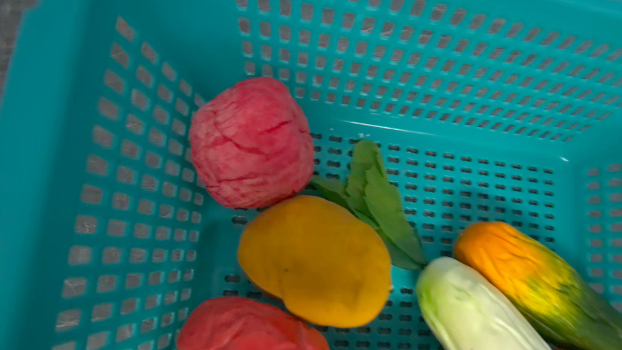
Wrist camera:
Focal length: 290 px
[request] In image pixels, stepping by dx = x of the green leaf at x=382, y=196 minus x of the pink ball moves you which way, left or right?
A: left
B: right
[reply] B
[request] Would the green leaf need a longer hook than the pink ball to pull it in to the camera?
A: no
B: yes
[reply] B
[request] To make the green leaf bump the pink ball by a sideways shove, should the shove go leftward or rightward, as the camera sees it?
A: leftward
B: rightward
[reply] A
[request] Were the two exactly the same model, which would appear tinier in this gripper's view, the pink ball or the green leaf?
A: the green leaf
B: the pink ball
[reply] A
